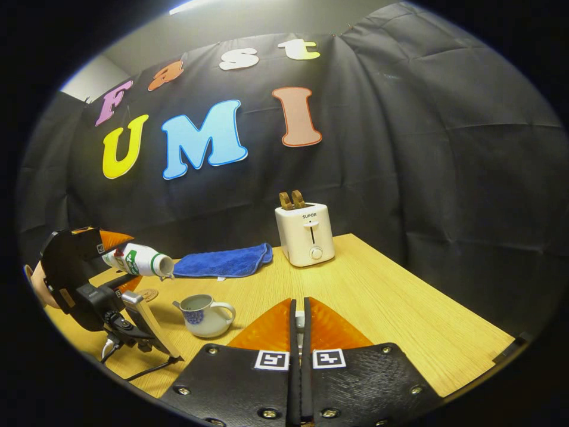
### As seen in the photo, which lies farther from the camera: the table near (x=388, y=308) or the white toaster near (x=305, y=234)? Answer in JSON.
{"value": "white toaster"}

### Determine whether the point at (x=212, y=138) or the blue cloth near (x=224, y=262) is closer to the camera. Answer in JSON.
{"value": "blue cloth near (x=224, y=262)"}

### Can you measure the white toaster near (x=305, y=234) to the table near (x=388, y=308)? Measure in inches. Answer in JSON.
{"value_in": 11.5}

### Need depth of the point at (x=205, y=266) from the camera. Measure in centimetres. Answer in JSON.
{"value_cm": 54.0}

